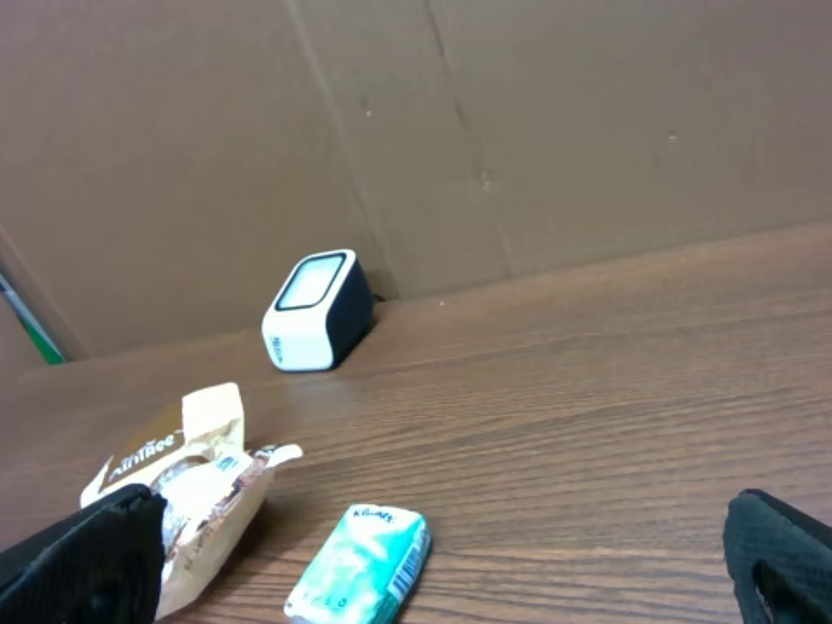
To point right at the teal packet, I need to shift 5.4 cm to the left and 18.1 cm down.
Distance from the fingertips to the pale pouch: 38.1 cm.
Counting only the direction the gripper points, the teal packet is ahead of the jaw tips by 13.6 cm.
